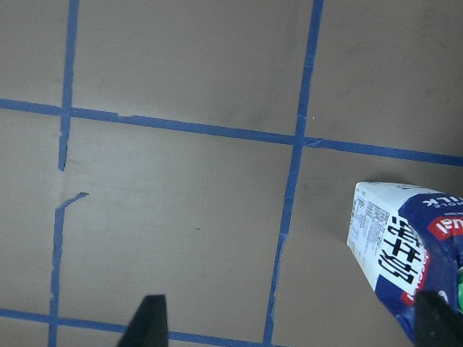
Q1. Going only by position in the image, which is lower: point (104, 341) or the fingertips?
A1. In the image, point (104, 341) appears lower than the fingertips.

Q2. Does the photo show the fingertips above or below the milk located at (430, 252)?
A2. In the photo, the fingertips are below the milk located at (430, 252).

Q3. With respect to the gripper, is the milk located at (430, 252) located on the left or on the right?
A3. Right, judging by the image.

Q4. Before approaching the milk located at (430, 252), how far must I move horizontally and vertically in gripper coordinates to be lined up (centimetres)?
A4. You'd move 10.5 centimetres right and 2.1 centimetres down.

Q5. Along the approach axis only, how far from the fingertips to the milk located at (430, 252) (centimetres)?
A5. 11.4 centimetres in the pointing direction.

